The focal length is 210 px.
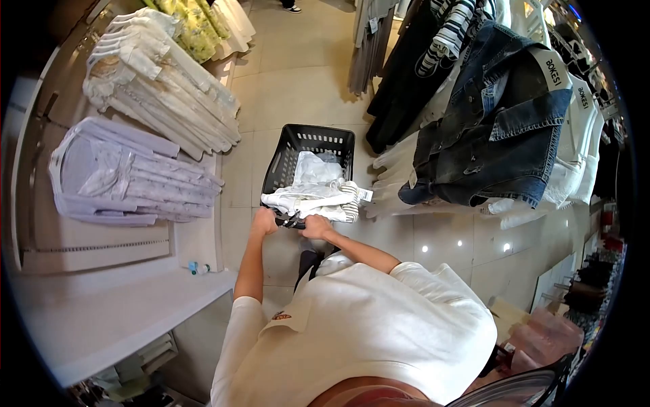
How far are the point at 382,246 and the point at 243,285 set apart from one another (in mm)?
1199

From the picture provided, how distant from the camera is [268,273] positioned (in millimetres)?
1393

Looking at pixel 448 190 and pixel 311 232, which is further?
pixel 311 232

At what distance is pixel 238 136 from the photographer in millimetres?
1409

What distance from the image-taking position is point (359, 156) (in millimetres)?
1503

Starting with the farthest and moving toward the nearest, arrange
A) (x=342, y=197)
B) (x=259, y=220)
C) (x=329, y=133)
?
(x=329, y=133)
(x=342, y=197)
(x=259, y=220)

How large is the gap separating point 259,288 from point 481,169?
1.651ft

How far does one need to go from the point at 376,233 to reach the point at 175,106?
4.743 feet

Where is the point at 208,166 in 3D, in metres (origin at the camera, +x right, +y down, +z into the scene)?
(-0.798, -0.190, 1.417)

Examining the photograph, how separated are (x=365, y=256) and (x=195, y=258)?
1428 mm

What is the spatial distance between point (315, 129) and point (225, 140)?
644 mm

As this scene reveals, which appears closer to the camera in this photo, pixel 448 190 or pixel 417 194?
pixel 448 190

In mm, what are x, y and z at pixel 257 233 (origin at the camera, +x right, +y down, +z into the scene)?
(-160, 116, 560)

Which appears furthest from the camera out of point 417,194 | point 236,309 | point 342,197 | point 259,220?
point 342,197

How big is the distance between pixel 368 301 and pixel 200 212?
4.445ft

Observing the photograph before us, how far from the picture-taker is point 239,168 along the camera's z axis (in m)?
1.528

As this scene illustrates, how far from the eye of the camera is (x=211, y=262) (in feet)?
4.417

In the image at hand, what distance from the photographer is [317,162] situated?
1.294m

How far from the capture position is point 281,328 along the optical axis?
0.278 m

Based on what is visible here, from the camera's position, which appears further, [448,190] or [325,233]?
[325,233]

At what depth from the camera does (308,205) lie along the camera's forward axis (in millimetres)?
729

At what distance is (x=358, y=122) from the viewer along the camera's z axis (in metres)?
1.448

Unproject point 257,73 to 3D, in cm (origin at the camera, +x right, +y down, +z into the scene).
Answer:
(-51.1, -105.9, 160.6)
